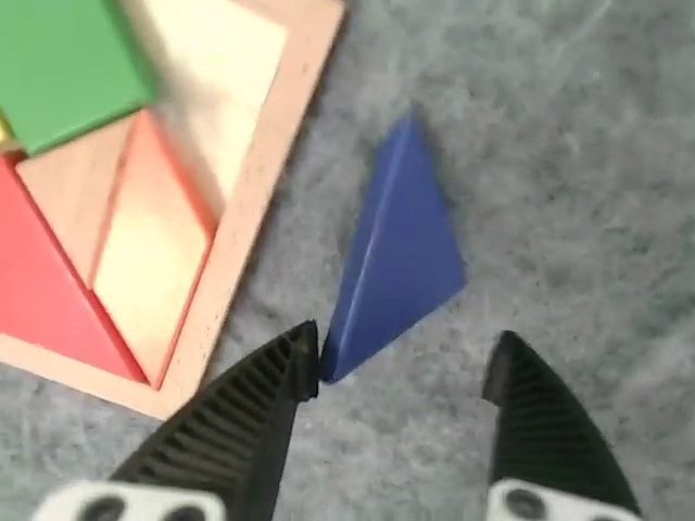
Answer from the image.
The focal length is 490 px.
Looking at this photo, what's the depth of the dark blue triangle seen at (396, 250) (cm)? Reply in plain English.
It's about 11.7 centimeters away.
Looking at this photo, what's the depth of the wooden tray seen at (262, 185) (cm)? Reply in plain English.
It's about 12.3 centimeters away.
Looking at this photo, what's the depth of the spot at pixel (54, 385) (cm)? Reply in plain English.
It's about 15.4 centimeters away.
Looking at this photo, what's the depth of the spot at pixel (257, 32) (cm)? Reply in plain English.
It's about 11.8 centimeters away.
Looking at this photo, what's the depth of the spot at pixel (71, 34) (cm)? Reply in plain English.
It's about 11.2 centimeters away.
